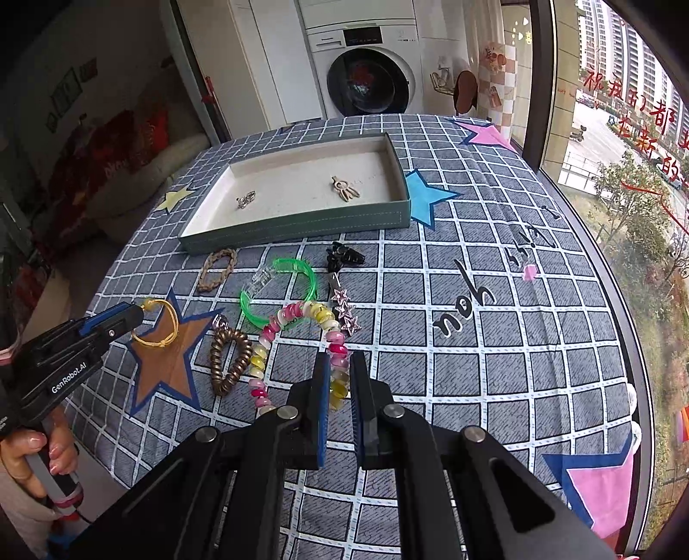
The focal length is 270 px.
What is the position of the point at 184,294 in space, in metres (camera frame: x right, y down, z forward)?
(-0.185, 0.000, 0.283)

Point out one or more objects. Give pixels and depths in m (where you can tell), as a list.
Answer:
- beaded bracelet [301,341]
- checked tablecloth [473,344]: 0.188 m
- window [624,99]

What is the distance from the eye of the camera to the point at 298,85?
1188mm

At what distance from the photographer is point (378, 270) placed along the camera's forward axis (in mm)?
248

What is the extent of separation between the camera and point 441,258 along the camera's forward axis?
0.801 feet

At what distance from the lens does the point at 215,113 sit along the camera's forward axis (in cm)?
102.9

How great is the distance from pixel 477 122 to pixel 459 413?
23.88 inches

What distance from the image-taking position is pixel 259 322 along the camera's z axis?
0.754ft

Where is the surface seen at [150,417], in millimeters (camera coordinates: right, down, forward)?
(-188, 123, 196)

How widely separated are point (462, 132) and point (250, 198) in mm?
426

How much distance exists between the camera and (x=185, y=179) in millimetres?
517

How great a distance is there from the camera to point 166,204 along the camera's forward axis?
0.463 metres

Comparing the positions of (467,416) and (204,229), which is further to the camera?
(204,229)

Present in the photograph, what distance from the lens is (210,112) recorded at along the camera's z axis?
103.8cm

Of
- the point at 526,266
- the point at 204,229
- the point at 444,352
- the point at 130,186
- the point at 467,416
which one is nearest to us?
the point at 467,416

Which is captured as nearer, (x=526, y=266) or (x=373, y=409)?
(x=373, y=409)

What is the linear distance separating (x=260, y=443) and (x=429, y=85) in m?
1.635

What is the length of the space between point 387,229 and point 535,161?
1243 millimetres
